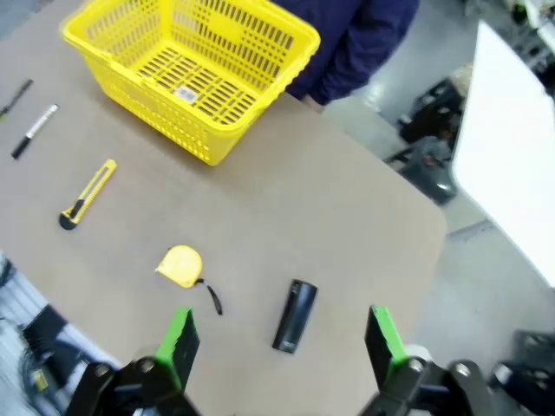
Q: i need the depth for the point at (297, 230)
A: 54.6 cm
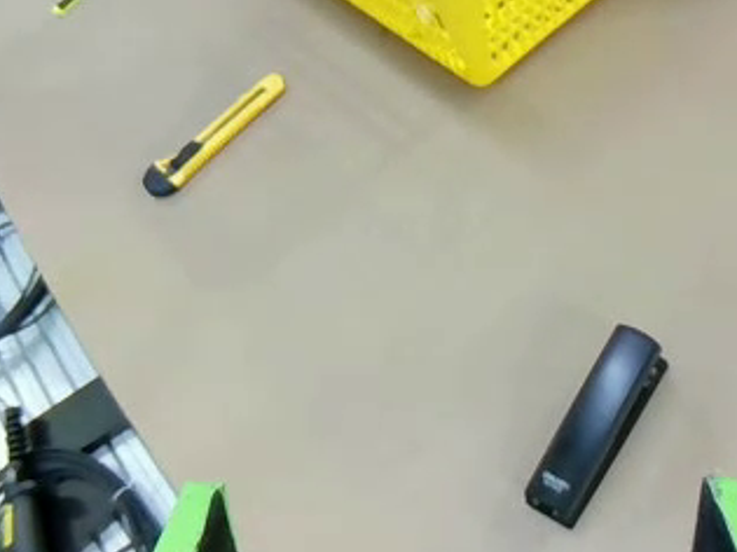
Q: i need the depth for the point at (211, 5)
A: 78.8 cm
